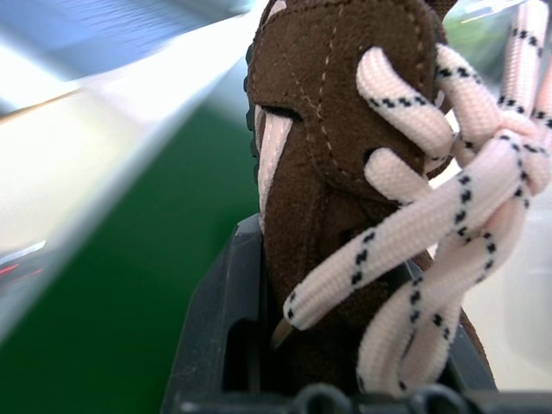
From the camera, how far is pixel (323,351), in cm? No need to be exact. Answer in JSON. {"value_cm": 6}
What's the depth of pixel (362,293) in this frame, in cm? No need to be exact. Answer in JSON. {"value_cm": 6}
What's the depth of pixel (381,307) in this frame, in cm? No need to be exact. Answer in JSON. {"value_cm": 6}
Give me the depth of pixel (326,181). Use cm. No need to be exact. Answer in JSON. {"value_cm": 6}
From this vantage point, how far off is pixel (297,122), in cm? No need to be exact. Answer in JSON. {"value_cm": 7}
